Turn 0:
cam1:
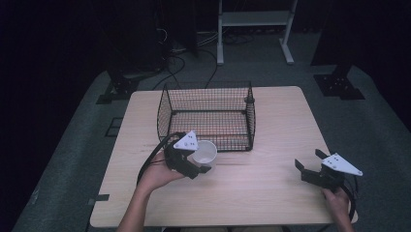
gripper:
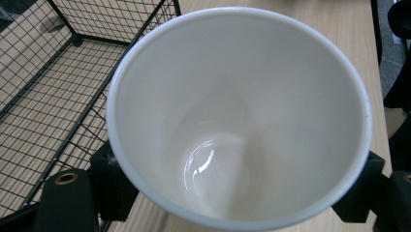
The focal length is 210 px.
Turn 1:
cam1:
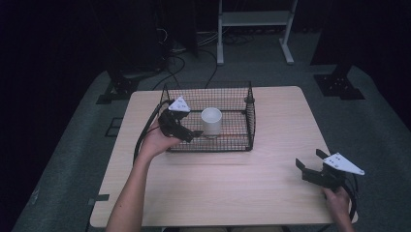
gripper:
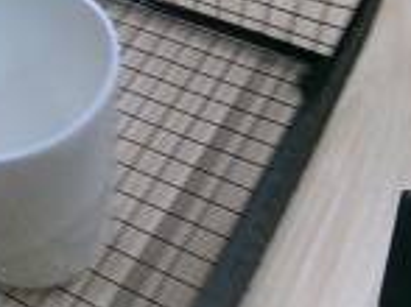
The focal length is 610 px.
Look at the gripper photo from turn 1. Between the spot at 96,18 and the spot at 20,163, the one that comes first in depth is the spot at 20,163.
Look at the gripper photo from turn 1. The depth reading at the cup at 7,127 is twenty-four centimetres.
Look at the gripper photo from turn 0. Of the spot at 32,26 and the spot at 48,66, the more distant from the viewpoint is the spot at 32,26.
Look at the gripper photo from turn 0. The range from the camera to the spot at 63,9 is forty centimetres.
